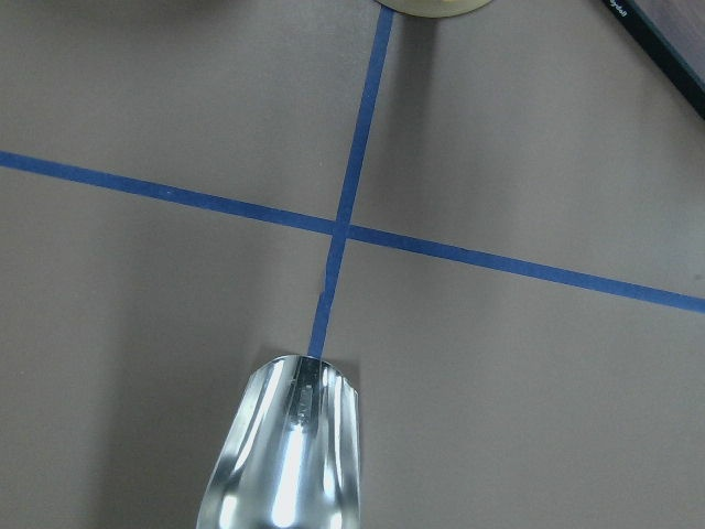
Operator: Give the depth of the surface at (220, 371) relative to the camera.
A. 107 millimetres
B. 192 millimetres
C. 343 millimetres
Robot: C.
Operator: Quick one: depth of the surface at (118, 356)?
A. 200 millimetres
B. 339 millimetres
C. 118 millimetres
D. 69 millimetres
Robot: B.
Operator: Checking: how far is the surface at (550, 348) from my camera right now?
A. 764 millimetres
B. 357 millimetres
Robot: B.
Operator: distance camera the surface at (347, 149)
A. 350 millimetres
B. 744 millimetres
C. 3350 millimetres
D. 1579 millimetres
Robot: A.
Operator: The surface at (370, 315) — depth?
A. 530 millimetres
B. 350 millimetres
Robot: B.
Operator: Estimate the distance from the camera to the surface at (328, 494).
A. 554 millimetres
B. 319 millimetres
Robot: B.
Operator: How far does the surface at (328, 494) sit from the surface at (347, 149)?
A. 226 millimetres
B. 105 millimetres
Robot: A.
